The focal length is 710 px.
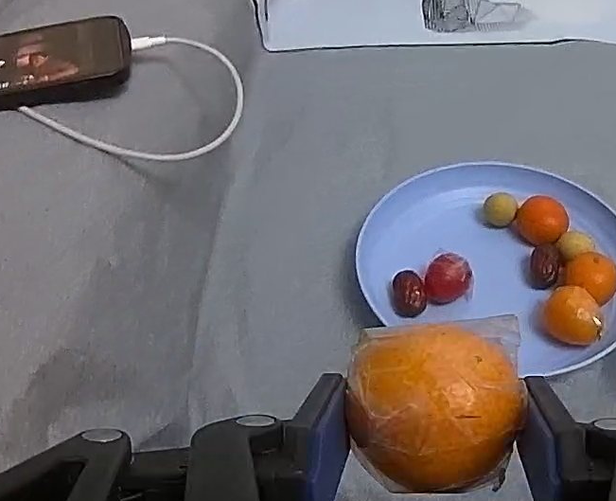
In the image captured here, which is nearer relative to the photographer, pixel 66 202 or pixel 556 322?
pixel 66 202

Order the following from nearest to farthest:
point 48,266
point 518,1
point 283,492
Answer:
point 283,492
point 48,266
point 518,1

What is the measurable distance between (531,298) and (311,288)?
151 mm

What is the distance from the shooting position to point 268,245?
52.3 centimetres

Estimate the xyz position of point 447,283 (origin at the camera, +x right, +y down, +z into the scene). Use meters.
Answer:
(0.090, 0.022, 0.451)

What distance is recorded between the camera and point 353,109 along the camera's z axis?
636 mm

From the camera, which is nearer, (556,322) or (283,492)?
(283,492)

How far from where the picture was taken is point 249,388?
1.440 feet

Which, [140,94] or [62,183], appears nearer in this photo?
[62,183]

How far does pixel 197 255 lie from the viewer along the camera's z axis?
1.531 feet

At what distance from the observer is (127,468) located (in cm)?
9.6

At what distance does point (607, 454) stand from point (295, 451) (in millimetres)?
47

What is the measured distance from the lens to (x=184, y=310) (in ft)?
1.428

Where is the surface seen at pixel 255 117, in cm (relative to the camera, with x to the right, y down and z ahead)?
(-5.0, -12.0, 63.9)

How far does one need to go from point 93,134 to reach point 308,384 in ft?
0.651

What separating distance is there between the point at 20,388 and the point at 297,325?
0.217 metres

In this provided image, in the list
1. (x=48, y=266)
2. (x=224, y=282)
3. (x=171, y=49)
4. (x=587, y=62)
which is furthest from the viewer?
(x=587, y=62)

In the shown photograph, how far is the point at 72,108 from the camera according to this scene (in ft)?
1.296

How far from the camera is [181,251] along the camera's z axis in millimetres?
438

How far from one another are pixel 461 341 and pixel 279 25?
65.7 cm

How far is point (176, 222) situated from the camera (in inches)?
17.05

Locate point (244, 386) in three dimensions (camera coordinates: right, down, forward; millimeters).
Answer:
(-41, 85, 439)

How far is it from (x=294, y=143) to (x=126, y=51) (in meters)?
0.221
